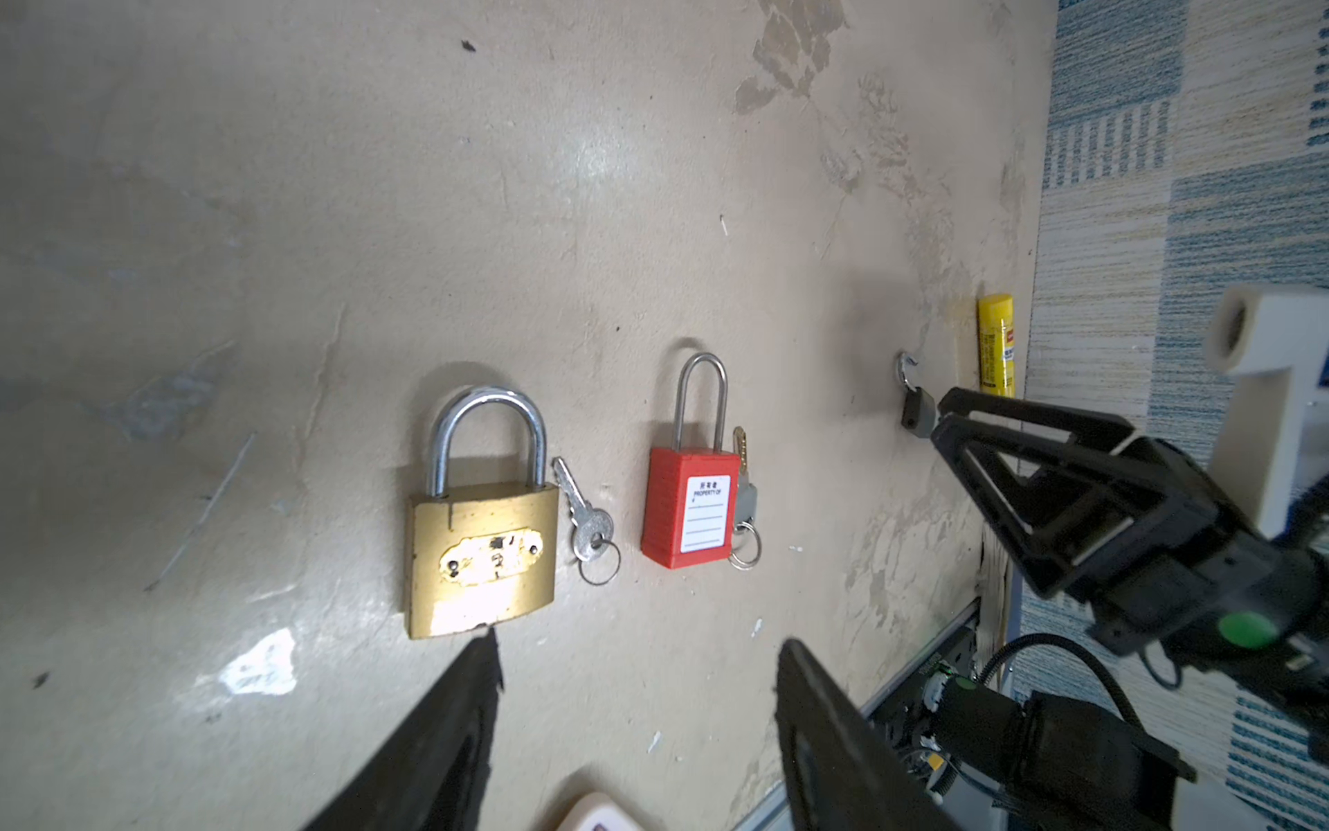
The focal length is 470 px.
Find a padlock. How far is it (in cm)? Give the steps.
Position in the image: (482, 538)
Endpoints: (411, 510), (557, 518)
Span in the image = √((557 - 411)² + (518 - 510)²) = 146 px
Real span ≈ 4.6 cm
Depth = focal length · real span / span in the image = 470 · 4.6 / 146 = 14.8 cm
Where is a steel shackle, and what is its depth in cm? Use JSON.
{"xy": [473, 396], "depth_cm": 14.5}
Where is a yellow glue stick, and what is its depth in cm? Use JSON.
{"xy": [999, 304], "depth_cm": 42.8}
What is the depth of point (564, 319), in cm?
17.5
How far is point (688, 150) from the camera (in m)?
0.205
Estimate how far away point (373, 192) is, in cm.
13.4
